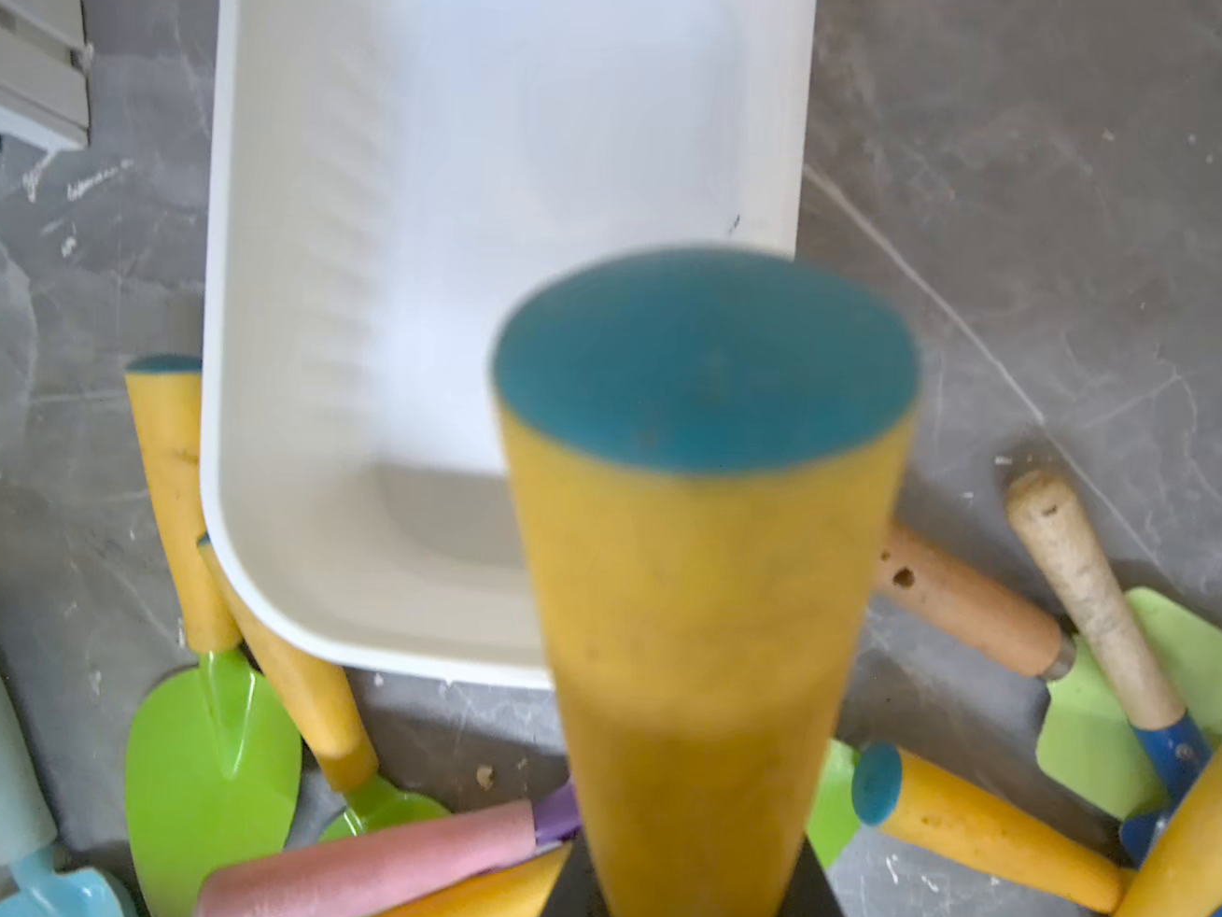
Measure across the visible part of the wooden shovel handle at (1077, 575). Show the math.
Actual size ≈ 9.5 cm
Opposite edges: (1025, 474), (1157, 730)
Size in the image = √((1157 - 1025)² + (730 - 474)²) = 288 px
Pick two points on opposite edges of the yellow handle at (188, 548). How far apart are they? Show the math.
Actual size ≈ 10.4 cm
Opposite edges: (160, 355), (204, 653)
Size in the image = √((204 - 160)² + (653 - 355)²) = 301 px
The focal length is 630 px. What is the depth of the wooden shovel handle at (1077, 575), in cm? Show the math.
Depth = focal length × actual size / size in the image = 630 × 9.5 / 288 = 20.8 cm
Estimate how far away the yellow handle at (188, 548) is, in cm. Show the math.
Depth = focal length × actual size / size in the image = 630 × 10.4 / 301 = 21.8 cm
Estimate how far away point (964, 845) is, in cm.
20.7
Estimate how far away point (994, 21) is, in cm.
22.7
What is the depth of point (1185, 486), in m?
0.230
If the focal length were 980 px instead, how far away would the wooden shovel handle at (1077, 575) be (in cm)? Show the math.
Depth = focal length × actual size / size in the image = 980 × 9.5 / 288 = 32.3 cm
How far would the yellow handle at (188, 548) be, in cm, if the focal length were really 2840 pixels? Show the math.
Depth = focal length × actual size / size in the image = 2840 × 10.4 / 301 = 98.1 cm
